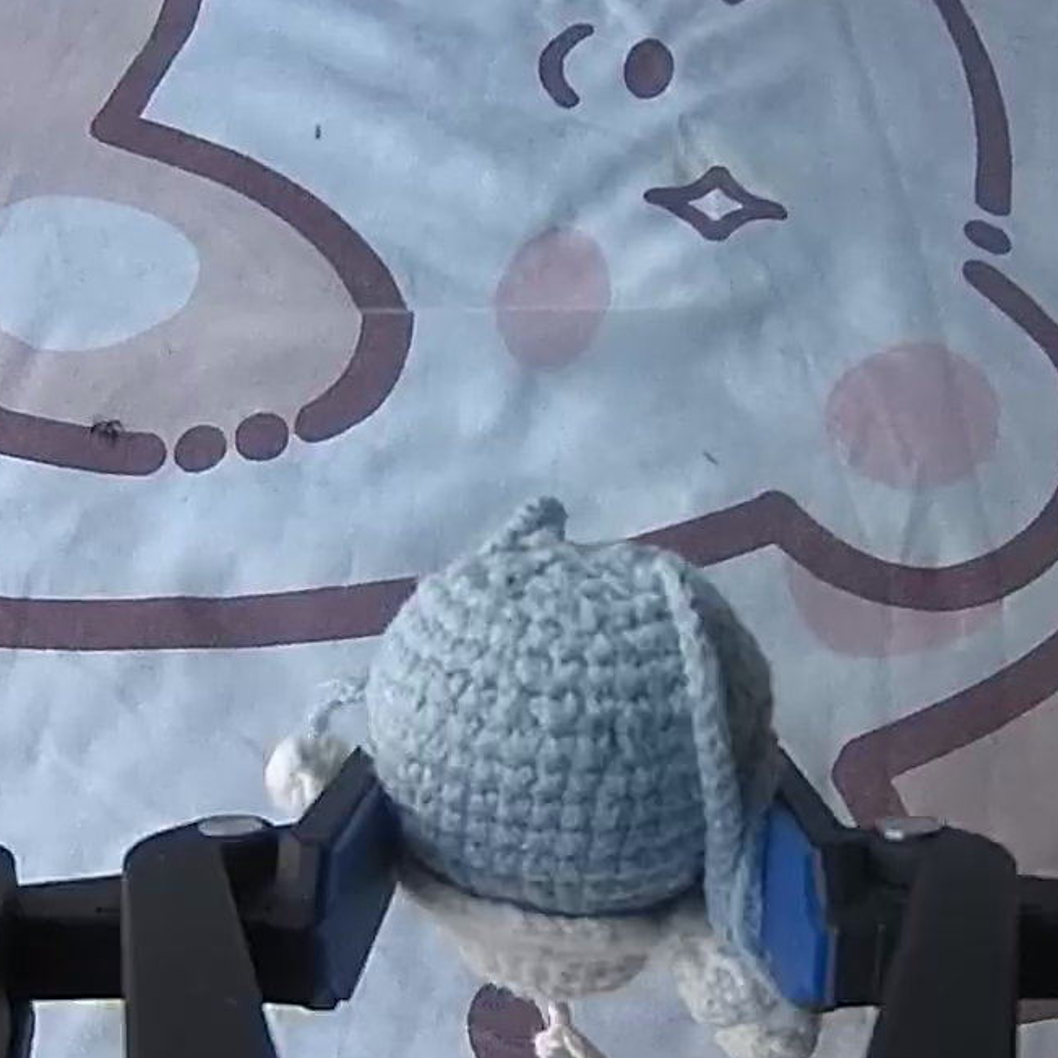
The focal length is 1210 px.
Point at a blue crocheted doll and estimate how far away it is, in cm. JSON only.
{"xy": [570, 713], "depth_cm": 12.1}
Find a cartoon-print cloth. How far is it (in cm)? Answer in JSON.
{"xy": [281, 148], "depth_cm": 30.8}
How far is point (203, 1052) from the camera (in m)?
0.068
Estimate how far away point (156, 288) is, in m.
0.283
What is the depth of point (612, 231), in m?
0.308
